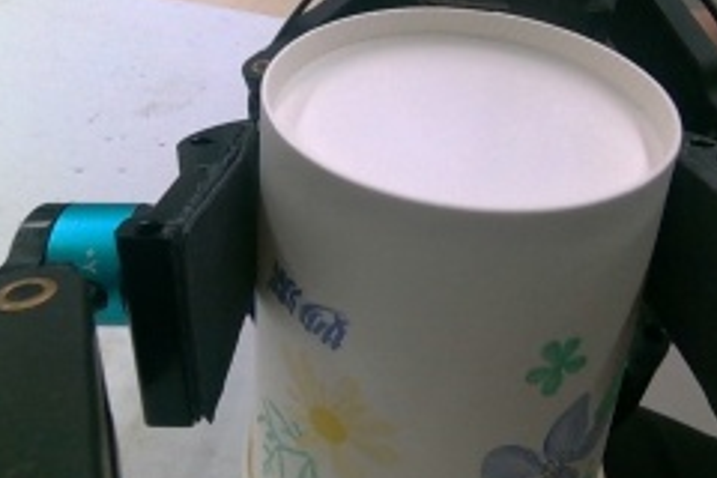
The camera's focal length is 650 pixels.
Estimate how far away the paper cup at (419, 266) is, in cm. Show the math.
Physical size ≈ 4.8 cm
Edges: (276, 260), (640, 276)
Size in pixels = sqrt((640 - 276)^2 + (276 - 260)^2) = 364 px
Distance from the camera = focal length * physical size / size in pixels = 650 * 4.8 / 364 = 8.6 cm
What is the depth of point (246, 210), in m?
0.092
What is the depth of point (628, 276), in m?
0.083
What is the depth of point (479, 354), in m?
0.078
